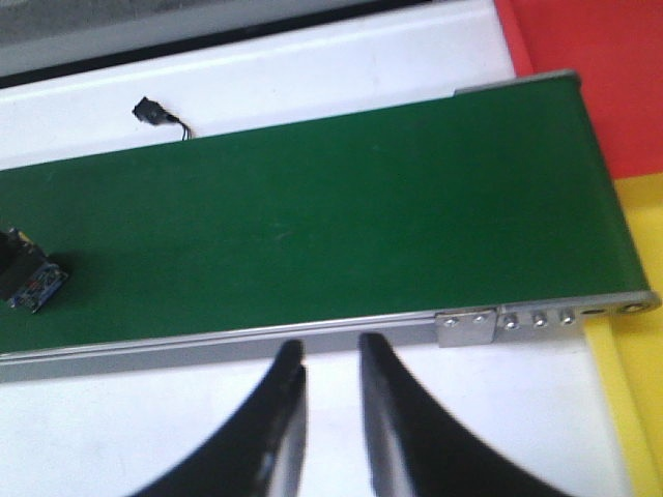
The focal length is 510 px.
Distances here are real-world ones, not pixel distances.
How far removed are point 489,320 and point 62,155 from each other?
0.411 meters

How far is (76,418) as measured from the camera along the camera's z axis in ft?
1.200

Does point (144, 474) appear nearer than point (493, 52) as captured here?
Yes

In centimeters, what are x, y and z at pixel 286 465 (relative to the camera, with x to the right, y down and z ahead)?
(-0.6, 3.1, 7.0)

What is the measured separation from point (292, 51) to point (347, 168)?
0.680 ft

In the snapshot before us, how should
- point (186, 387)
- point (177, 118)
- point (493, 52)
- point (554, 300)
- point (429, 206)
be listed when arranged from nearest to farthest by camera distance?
point (554, 300), point (429, 206), point (186, 387), point (493, 52), point (177, 118)

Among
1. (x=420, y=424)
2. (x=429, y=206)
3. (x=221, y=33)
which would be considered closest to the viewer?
(x=420, y=424)

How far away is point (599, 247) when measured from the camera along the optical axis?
0.276 m

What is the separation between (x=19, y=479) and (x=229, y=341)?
0.196 meters

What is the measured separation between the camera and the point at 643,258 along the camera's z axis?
334 mm

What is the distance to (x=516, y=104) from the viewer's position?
0.325 meters

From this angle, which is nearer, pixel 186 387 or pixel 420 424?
pixel 420 424

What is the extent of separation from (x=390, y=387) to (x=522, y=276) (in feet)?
0.697

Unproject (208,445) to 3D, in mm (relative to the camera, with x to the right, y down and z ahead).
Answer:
(-17, 29, 72)

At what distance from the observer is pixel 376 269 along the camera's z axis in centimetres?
29.5

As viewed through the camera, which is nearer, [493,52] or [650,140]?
[650,140]

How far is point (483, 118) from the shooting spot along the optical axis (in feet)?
1.066

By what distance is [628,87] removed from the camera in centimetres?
39.2

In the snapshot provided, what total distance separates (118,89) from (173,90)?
6.1 cm

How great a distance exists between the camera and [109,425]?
35.9 cm

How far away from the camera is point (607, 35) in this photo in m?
0.418

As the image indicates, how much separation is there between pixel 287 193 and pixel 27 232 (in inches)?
7.35

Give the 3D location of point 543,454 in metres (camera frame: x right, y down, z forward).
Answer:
(0.123, 0.125, 0.295)
